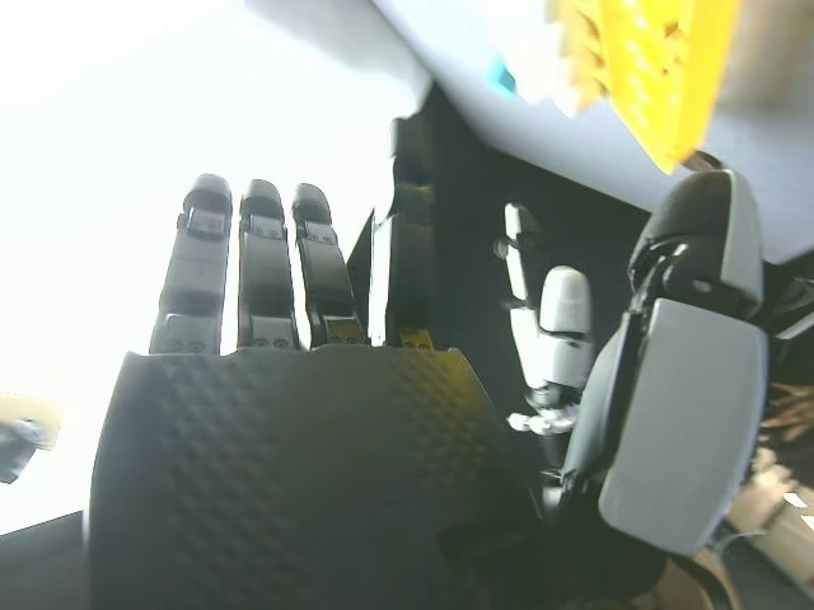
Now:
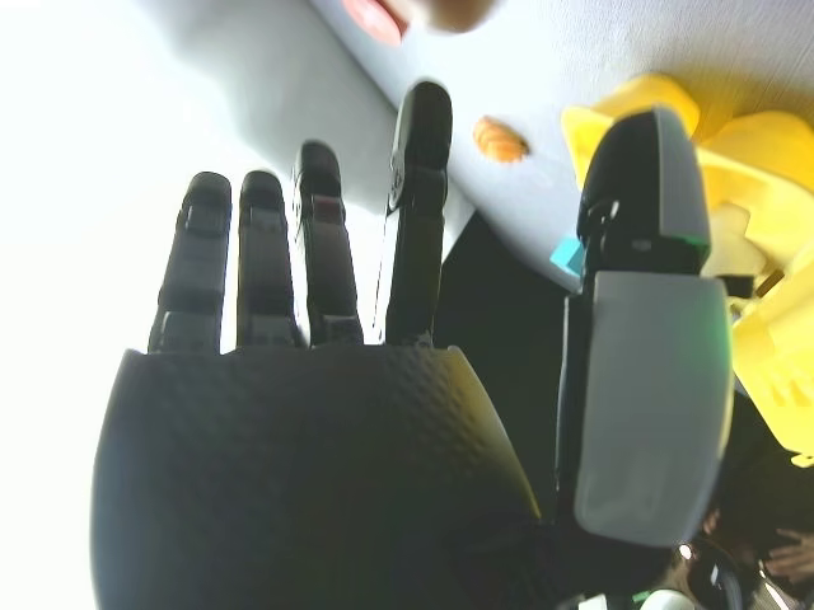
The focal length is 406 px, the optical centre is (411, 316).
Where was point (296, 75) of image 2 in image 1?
out of view
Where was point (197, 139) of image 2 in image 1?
out of view
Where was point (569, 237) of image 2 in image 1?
[501, 65]
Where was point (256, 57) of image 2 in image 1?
out of view
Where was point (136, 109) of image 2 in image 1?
out of view
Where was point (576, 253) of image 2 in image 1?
[506, 73]
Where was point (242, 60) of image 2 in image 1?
out of view
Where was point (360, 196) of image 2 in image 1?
[325, 45]
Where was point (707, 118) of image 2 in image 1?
out of view
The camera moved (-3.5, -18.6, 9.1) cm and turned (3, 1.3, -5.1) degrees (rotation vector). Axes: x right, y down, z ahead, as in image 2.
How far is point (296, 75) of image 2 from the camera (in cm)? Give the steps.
Same point in image 1: out of view, so can't triangulate
Depth by eye ≈ 28.0 cm
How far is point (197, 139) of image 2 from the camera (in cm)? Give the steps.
Same point in image 1: out of view, so can't triangulate
Depth by eye ≈ 26.6 cm
